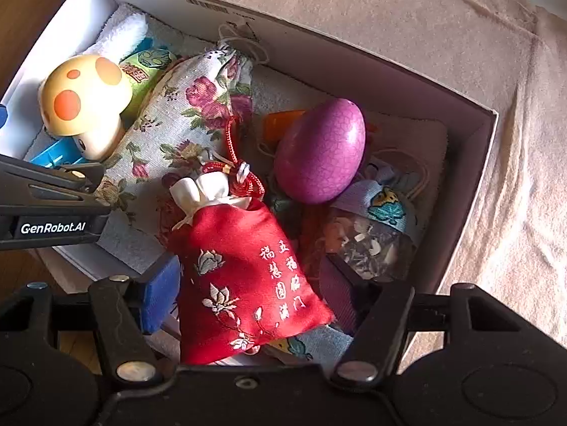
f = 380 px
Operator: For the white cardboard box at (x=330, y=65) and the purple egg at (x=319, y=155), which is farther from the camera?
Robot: the white cardboard box
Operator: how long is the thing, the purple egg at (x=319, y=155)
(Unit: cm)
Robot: roughly 6.2 cm
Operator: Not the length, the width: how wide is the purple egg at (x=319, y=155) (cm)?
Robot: roughly 4.3 cm
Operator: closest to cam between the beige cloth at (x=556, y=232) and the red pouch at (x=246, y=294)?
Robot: the red pouch
